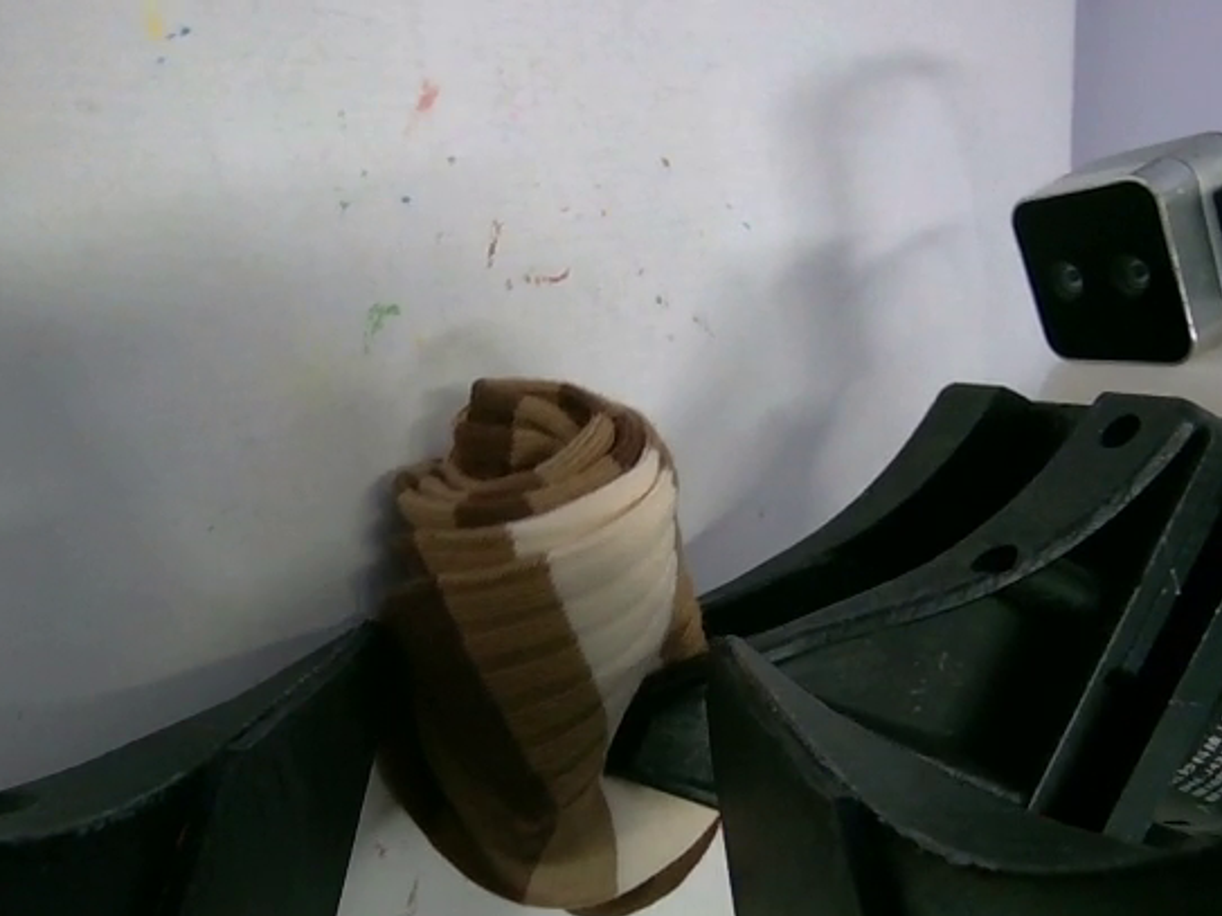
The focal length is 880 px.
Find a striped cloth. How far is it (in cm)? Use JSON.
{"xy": [543, 597], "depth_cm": 13.5}
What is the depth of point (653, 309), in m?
0.207
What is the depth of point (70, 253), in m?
0.111
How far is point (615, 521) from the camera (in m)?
0.134
